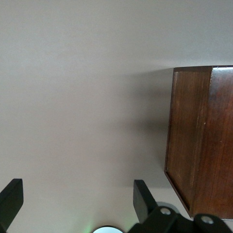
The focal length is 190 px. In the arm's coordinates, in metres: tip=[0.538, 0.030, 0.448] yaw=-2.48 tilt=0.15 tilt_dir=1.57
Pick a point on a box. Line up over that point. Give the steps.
Box: pixel (204, 141)
Spot straight below the gripper: (99, 109)
Gap right in the image ≈ 0.228 m
Gap up in the image ≈ -0.036 m
Image right, in the arm's axes = (cos(yaw), sin(yaw)) = (cos(-2.48), sin(-2.48)) = (-0.789, -0.614)
Image up, in the arm's axes = (-sin(yaw), cos(yaw)) = (0.614, -0.789)
Move = gap right × image right + gap up × image up = 0.228 × (-0.789, -0.614) + (-0.036) × (0.614, -0.789) = (-0.202, -0.112) m
Target = tip + move = (0.538, 0.030) + (-0.202, -0.112) = (0.336, -0.082) m
Length of the move = √((-0.202)² + (-0.112)²) = 0.231 m
Lined up before moving (within 0.02 m)? 0.231 ≥ 0.02, so no
